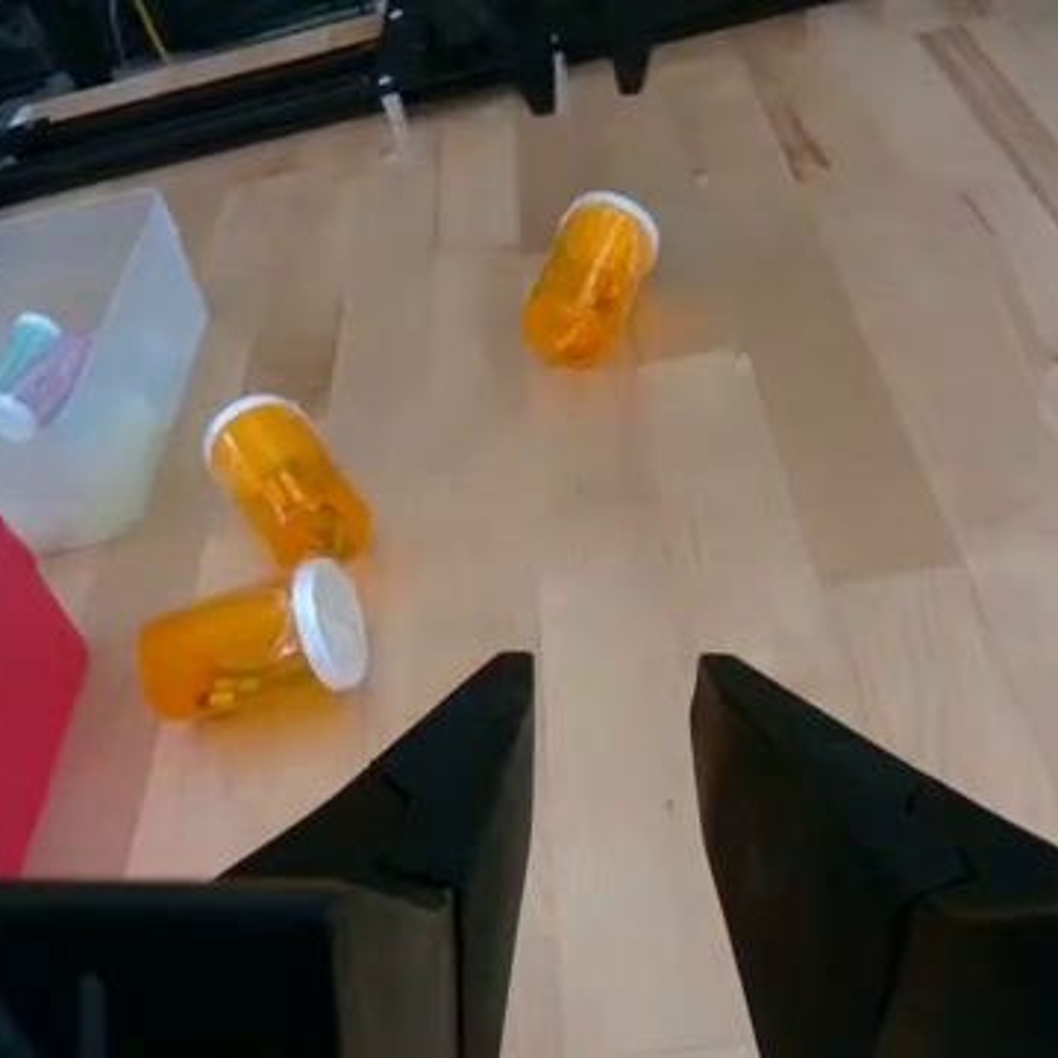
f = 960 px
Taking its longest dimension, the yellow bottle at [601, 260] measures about 3 in.
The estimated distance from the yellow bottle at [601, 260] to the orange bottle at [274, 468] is 7 in.
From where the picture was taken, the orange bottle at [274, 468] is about 15 in away.
